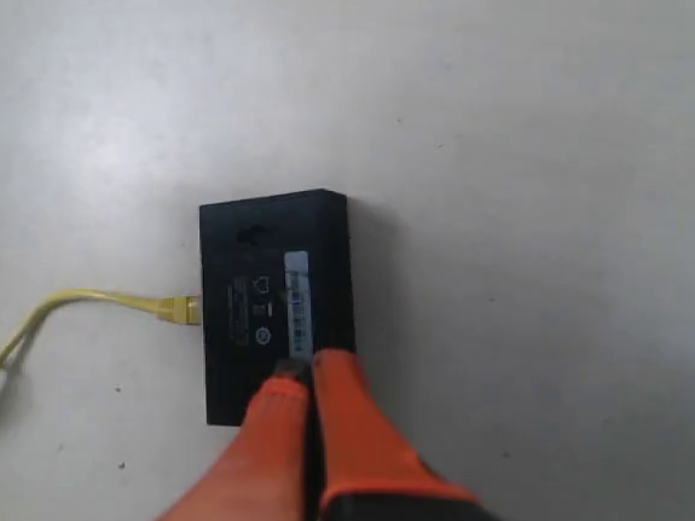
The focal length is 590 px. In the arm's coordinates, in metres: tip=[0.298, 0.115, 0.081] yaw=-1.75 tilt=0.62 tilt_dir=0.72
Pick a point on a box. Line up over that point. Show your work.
Box: at (271, 302)
Where the gripper would land: (450, 343)
Offset right in the image ≈ -0.056 m
Offset up in the image ≈ 0.013 m
Image right, in the arm's axes = (cos(yaw), sin(yaw)) = (cos(-1.75), sin(-1.75)) = (-0.178, -0.984)
Image up, in the arm's axes = (-sin(yaw), cos(yaw)) = (0.984, -0.178)
Move = offset right * image right + offset up * image up = -0.056 * (-0.178, -0.984) + 0.013 * (0.984, -0.178) = (0.023, 0.053) m
New position = tip + move = (0.298, 0.115) + (0.023, 0.053) = (0.321, 0.168) m
Distance to move = sqrt(0.023^2 + 0.053^2) = 0.058 m
Lined up already (within 0.02 m)? 0.058 >= 0.02, so no
